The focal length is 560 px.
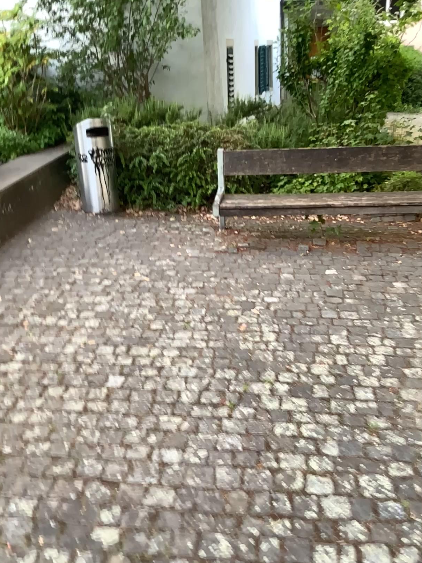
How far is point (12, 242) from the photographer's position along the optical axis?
188 inches

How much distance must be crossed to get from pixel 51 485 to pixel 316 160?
142 inches

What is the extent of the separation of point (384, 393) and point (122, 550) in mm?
1383

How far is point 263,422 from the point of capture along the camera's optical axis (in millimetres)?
2386

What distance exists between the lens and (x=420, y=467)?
210 cm

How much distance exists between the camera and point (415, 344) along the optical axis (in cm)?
300

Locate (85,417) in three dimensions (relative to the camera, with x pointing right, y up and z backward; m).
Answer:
(-0.55, -0.60, -2.44)

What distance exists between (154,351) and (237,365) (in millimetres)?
465

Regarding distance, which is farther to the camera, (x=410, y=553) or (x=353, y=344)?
(x=353, y=344)

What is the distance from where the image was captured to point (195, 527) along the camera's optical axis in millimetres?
1853

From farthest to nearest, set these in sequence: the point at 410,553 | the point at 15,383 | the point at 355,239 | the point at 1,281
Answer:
the point at 355,239, the point at 1,281, the point at 15,383, the point at 410,553

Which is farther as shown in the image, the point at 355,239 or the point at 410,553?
the point at 355,239

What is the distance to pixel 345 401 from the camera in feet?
8.25

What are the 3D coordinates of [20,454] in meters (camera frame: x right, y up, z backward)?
(-0.76, -0.69, -2.22)

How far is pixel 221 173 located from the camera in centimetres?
477

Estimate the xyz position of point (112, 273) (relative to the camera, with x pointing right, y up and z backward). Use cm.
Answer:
(-72, 6, -407)

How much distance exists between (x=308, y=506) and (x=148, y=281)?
7.42 feet

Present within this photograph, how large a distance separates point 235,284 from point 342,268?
841 millimetres

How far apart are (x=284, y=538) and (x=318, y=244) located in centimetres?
311

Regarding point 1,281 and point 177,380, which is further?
point 1,281

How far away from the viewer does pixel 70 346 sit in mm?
3044

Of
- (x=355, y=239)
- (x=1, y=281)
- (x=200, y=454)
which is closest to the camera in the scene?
(x=200, y=454)

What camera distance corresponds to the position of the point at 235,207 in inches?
179
